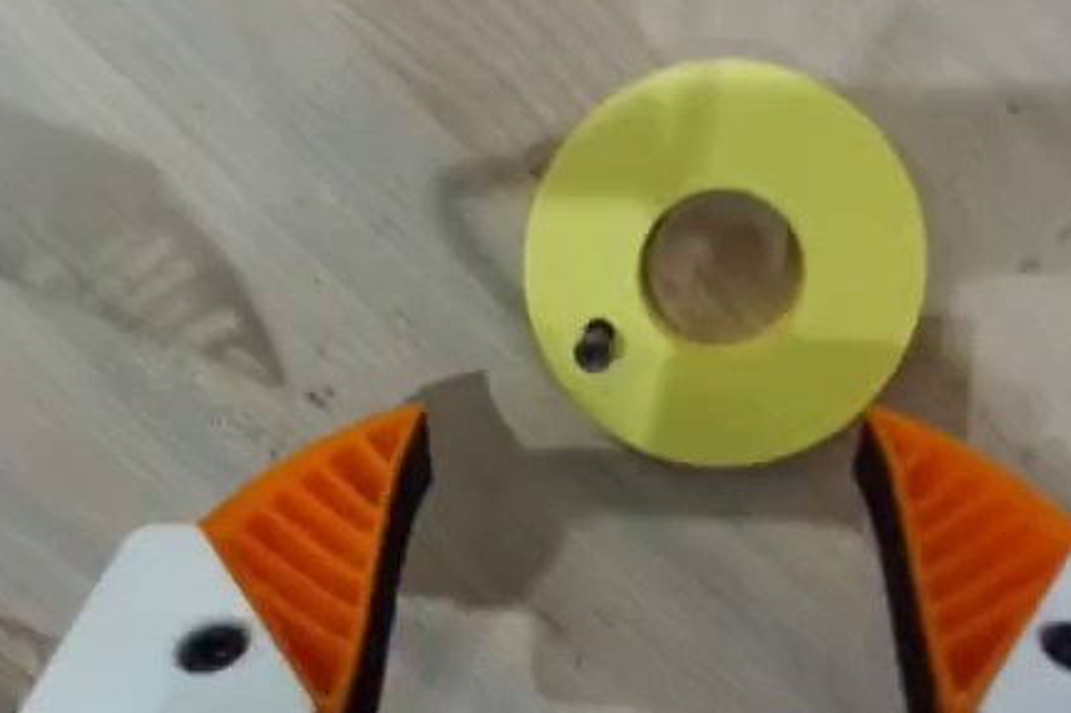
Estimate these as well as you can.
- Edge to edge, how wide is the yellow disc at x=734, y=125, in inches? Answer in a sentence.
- The true width of the yellow disc at x=734, y=125 is 3.5 in.
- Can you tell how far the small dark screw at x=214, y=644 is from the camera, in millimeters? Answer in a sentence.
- Measured from the camera, the small dark screw at x=214, y=644 is 151 mm away.
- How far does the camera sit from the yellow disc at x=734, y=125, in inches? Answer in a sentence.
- Seen from the camera, the yellow disc at x=734, y=125 lies at a depth of 7.8 in.
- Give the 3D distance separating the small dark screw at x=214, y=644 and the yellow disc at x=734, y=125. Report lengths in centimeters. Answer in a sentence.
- In the real scene, the small dark screw at x=214, y=644 and the yellow disc at x=734, y=125 are separated by 14.5 cm, point to point.
